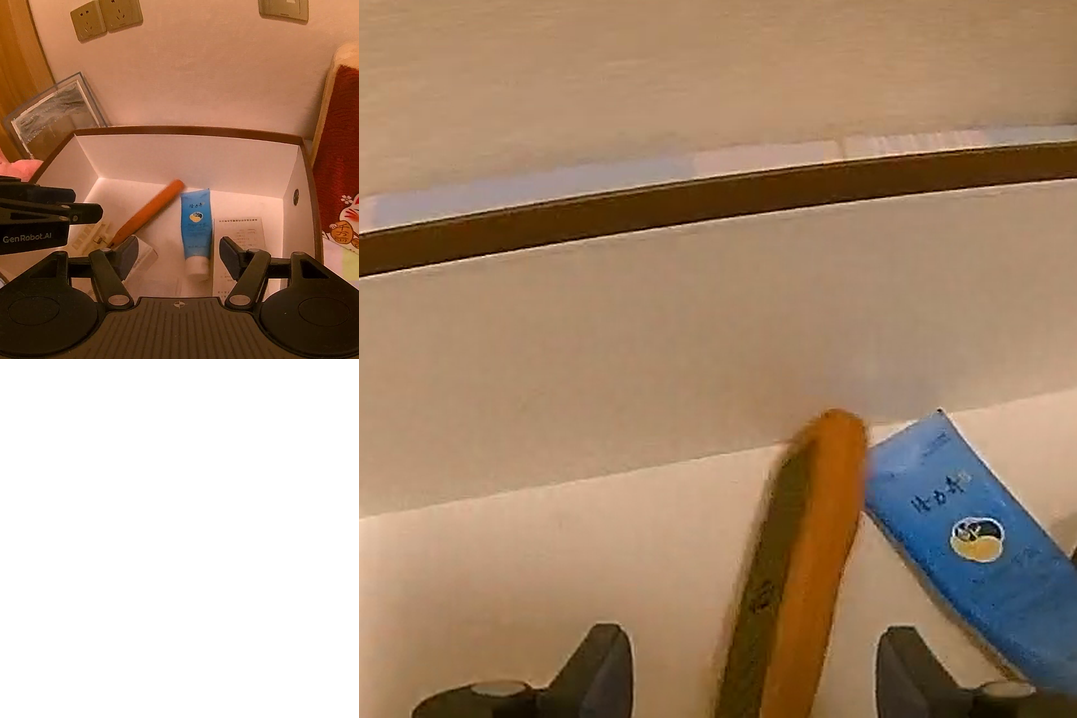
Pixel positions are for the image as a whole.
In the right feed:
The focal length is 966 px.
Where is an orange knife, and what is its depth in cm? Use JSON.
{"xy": [782, 612], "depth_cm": 27.2}
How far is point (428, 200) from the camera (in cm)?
42.2
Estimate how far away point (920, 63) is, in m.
0.436
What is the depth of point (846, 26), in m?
0.414
